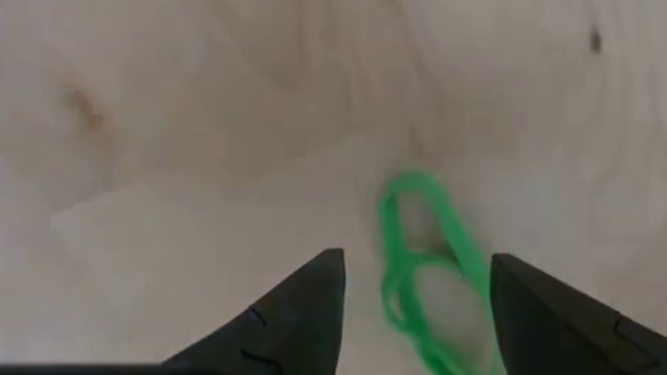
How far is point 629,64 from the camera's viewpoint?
11.7 centimetres

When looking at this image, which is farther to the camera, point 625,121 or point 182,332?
point 182,332

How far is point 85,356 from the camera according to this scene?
0.496 ft

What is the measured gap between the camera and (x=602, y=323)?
0.067 meters

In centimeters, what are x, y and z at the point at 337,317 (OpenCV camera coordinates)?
(0.1, 2.5, 9.0)

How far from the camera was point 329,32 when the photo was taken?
115 millimetres

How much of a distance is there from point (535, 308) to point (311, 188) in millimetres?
68

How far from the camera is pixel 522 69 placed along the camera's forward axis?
11.7cm

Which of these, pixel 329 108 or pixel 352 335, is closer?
pixel 329 108

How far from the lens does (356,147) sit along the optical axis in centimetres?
12.6

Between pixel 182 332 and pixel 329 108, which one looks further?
pixel 182 332

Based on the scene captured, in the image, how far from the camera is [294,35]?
116mm

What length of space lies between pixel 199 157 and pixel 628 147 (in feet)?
0.385

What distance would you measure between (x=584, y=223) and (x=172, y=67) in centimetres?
12.1

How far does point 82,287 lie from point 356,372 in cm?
8.6

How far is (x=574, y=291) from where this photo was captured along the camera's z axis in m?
0.079

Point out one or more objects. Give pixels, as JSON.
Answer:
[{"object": "green rubber band", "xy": [429, 287]}]

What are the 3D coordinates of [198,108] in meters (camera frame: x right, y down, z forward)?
(-0.034, -0.020, 0.123)
